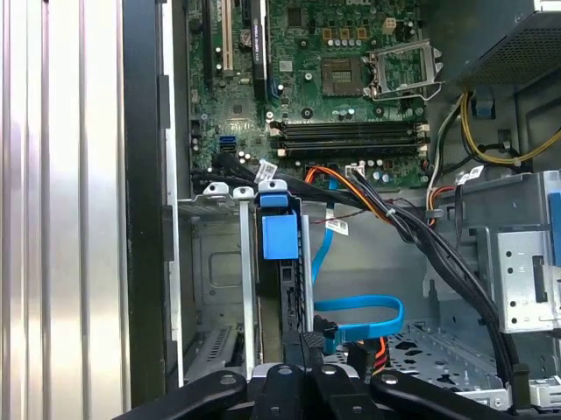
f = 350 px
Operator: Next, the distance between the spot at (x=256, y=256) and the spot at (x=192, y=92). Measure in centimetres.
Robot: 21.8 centimeters.
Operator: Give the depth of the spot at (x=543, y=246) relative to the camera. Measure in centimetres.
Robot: 21.2 centimeters.
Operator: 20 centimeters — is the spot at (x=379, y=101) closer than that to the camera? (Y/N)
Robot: N.
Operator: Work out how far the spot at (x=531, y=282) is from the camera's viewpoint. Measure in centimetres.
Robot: 21.1 centimeters.
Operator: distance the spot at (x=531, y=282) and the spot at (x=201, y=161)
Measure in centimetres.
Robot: 29.0 centimeters.
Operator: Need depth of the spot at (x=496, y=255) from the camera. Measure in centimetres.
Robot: 21.4 centimeters.
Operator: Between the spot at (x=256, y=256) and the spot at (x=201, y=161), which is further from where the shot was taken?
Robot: The spot at (x=201, y=161).
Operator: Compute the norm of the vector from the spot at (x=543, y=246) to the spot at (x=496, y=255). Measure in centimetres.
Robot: 2.9 centimeters.
